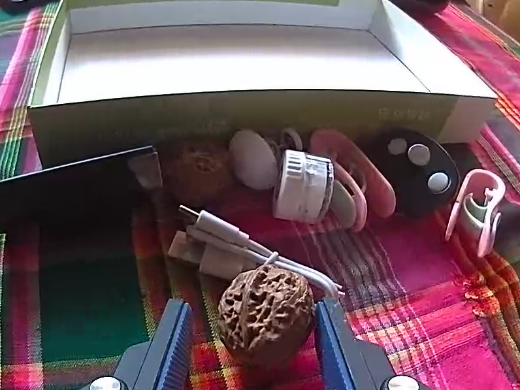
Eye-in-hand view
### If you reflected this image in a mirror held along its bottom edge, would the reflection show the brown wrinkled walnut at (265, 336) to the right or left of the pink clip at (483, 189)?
left

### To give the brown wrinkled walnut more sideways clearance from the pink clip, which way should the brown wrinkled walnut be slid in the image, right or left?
left

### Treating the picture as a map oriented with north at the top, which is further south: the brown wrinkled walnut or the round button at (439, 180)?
the brown wrinkled walnut

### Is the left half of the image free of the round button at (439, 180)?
yes

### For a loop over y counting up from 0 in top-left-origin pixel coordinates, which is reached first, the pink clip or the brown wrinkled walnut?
the pink clip

